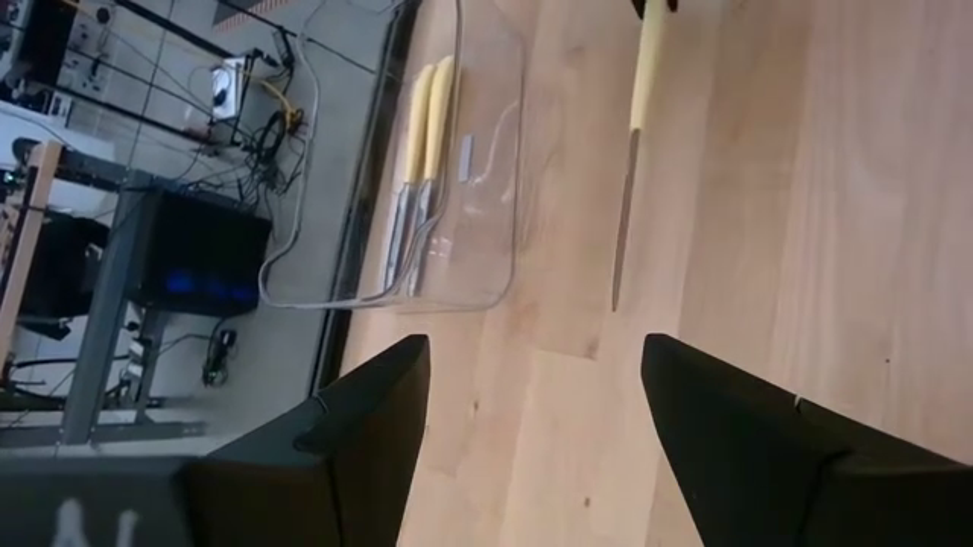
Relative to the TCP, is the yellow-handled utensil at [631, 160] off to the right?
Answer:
Yes.
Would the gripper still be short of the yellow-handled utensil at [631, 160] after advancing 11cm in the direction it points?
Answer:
Yes.
